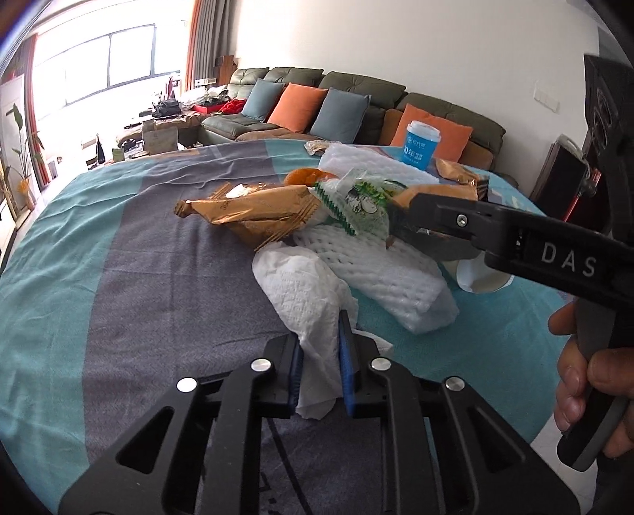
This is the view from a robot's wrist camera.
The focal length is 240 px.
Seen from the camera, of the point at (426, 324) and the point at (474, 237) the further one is the point at (426, 324).
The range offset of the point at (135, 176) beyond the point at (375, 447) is 0.14 metres.
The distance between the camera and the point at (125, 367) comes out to 0.08 metres.
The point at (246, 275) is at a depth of 0.15 metres.
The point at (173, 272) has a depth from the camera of 0.14 metres.
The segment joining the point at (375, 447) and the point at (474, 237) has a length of 0.10 metres.
